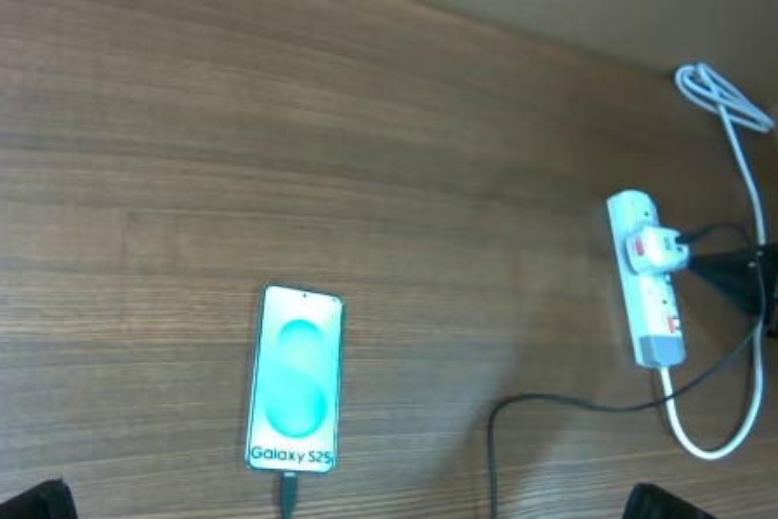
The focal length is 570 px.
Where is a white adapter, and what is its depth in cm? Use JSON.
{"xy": [639, 233], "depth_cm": 61.2}
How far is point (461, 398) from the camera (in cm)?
51.3
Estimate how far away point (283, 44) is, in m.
0.53
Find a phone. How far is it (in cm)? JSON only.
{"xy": [296, 379], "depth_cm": 44.4}
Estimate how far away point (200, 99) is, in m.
0.48
